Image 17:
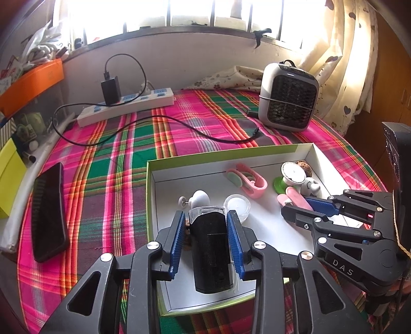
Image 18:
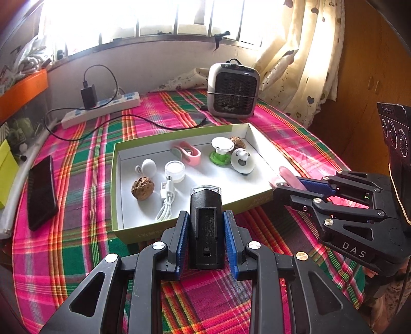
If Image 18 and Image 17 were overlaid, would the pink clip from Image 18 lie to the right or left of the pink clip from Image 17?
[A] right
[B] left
[B] left
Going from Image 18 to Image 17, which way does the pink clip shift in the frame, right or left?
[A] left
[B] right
[B] right
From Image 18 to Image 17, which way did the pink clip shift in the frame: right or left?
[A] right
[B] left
[A] right
